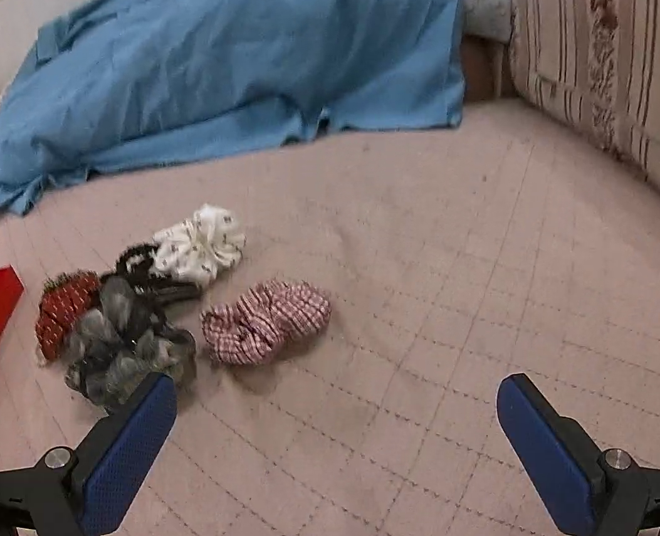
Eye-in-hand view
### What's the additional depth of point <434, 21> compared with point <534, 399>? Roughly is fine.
~449 millimetres

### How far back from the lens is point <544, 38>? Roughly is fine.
~481 millimetres

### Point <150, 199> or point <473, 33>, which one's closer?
point <150, 199>

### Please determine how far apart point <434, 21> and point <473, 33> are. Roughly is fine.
~96 millimetres

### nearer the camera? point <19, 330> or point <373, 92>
point <19, 330>

